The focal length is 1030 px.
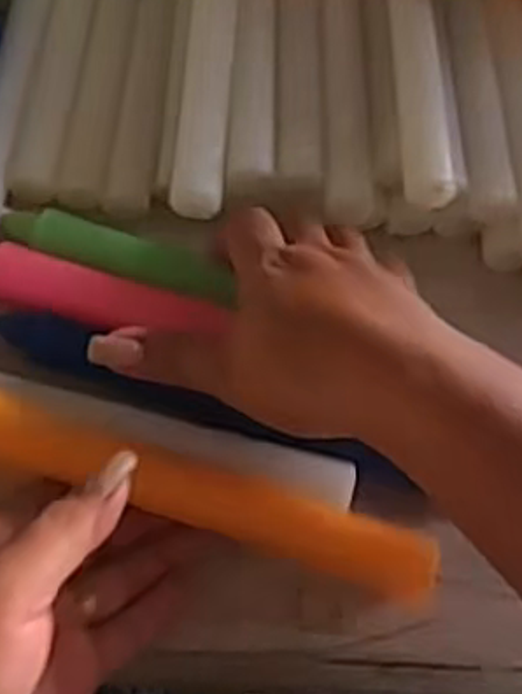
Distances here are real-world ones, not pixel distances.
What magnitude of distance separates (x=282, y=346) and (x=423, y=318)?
0.165 feet

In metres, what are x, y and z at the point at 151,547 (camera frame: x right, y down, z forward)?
(-0.040, 0.072, 0.391)

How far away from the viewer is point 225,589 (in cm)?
39.8

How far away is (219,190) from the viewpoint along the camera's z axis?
0.46 meters

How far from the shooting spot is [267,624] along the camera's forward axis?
398 millimetres

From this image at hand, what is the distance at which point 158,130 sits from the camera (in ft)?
1.61

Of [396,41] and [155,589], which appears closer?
[155,589]

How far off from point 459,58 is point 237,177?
140mm

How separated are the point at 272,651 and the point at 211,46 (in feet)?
0.91

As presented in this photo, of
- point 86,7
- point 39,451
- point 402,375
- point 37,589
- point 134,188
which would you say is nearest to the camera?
point 37,589

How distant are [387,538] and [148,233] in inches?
6.52

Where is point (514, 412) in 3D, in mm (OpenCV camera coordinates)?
(81, 20, 340)

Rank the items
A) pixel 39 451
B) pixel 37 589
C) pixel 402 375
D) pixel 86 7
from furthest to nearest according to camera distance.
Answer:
pixel 86 7 → pixel 39 451 → pixel 402 375 → pixel 37 589

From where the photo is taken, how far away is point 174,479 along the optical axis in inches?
15.80

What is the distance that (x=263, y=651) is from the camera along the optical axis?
0.39 m

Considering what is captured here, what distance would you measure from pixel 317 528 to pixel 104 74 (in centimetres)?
25.0

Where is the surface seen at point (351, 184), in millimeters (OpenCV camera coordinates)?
(41, -73, 462)

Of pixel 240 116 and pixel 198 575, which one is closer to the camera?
pixel 198 575

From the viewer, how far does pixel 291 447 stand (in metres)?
0.41

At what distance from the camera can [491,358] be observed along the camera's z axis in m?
0.35

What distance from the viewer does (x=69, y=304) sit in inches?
16.99

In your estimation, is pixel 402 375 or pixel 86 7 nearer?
pixel 402 375

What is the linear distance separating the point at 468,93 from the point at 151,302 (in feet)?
0.64
